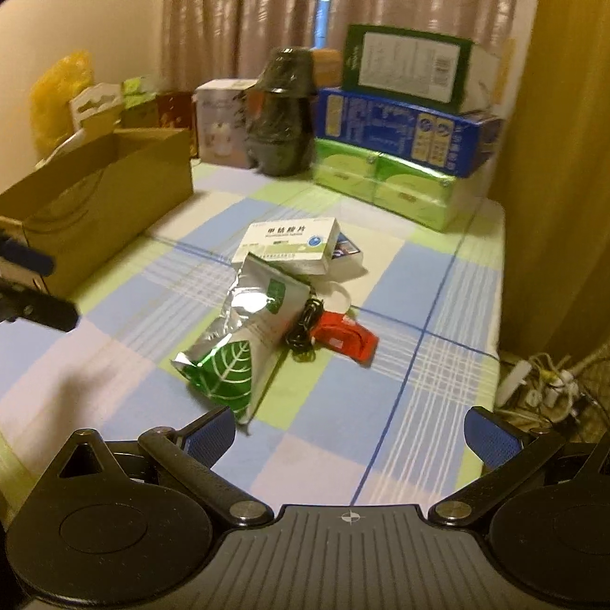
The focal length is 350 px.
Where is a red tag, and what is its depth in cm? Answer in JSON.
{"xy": [336, 331], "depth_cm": 34.4}
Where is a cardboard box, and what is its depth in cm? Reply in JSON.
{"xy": [446, 142], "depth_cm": 45.6}
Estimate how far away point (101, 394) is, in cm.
27.2
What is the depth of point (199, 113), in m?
0.596
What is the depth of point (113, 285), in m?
0.383
